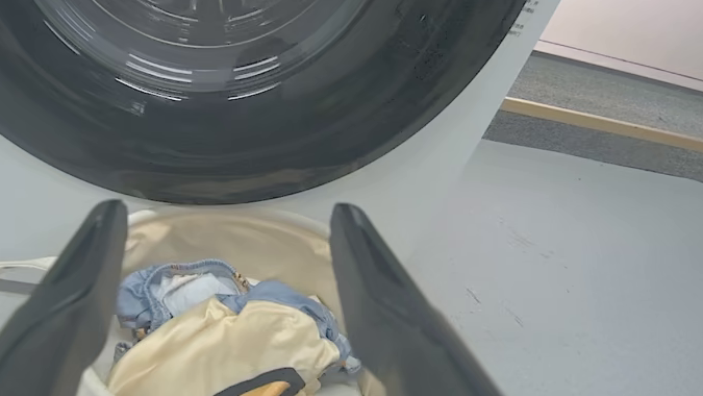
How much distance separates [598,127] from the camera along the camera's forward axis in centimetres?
139.4

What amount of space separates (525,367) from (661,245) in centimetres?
58.3

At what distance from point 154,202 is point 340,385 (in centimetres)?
25.2

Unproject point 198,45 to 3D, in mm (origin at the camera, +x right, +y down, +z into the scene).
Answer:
(-137, -138, 440)

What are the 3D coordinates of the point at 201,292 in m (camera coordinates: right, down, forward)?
(-0.137, 0.088, 0.459)

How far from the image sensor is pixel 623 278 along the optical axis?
3.497ft

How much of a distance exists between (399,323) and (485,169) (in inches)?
46.94

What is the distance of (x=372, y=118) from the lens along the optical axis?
0.43 meters

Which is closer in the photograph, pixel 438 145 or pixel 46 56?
pixel 46 56

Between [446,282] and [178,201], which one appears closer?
[178,201]

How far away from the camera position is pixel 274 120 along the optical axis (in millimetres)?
431

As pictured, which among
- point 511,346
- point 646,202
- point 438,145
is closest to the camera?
point 438,145

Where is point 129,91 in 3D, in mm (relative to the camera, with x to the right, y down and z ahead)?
(-189, -91, 407)

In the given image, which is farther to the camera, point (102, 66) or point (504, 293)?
point (504, 293)

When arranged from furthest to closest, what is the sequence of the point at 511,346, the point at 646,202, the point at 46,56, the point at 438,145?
1. the point at 646,202
2. the point at 511,346
3. the point at 438,145
4. the point at 46,56

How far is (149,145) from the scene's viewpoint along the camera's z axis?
1.365 ft

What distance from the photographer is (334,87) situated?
0.42 meters

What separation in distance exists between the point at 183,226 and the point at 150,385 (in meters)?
0.17

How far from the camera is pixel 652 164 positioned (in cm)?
149.6

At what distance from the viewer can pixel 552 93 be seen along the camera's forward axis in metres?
1.42

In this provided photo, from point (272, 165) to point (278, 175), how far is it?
12 millimetres

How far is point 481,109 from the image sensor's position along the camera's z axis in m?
0.50

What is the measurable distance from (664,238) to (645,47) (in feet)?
2.53
